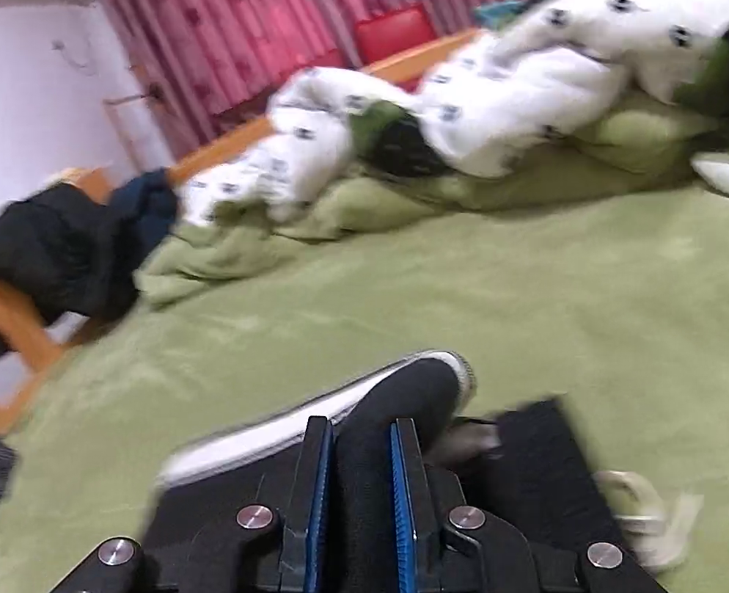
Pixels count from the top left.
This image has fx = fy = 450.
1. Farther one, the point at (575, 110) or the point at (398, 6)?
The point at (398, 6).
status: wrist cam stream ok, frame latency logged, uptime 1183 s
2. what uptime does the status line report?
The reported uptime is 1183 s.
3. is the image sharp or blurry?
It's fairly blurry, with soft edges across much of the scene.
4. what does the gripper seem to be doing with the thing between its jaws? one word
Grasping
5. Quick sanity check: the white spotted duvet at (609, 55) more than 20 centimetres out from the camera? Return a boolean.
True
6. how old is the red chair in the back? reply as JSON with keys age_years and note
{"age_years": null, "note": "can't tell age from a photo"}
